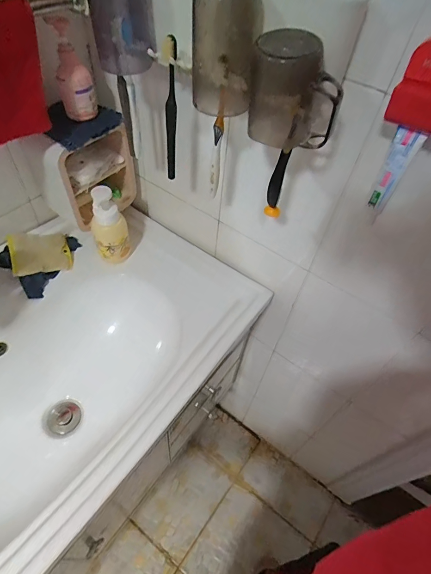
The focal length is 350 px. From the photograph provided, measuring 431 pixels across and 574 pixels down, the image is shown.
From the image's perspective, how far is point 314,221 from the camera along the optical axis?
0.54 m

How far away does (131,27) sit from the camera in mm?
436

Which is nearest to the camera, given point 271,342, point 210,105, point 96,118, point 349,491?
point 210,105

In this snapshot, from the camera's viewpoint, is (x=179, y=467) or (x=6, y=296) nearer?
(x=6, y=296)

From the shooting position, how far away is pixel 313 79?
0.32 meters

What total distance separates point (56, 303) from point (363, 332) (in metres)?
0.58

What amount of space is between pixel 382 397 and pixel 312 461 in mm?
524

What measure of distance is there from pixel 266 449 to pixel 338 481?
0.27m

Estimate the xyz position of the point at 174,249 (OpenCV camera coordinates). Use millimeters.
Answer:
(-92, -84, 773)

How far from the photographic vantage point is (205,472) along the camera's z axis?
1176 mm

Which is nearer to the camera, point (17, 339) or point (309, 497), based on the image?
point (17, 339)

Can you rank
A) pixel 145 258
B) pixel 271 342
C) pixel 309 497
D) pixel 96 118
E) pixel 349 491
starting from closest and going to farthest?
pixel 96 118
pixel 145 258
pixel 271 342
pixel 349 491
pixel 309 497

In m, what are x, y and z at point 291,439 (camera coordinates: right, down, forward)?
(0.247, 0.498, 1.130)

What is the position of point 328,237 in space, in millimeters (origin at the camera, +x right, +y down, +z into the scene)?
(178, -78, 549)

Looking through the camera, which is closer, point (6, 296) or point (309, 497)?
point (6, 296)

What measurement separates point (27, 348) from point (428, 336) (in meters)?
0.70

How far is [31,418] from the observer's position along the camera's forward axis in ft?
2.12

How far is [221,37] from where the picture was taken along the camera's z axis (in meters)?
0.36

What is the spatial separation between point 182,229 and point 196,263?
92 mm

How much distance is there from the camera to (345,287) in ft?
1.94

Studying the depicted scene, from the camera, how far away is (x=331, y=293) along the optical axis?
622mm

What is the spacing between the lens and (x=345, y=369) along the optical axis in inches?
28.82

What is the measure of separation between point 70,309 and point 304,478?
0.99 m
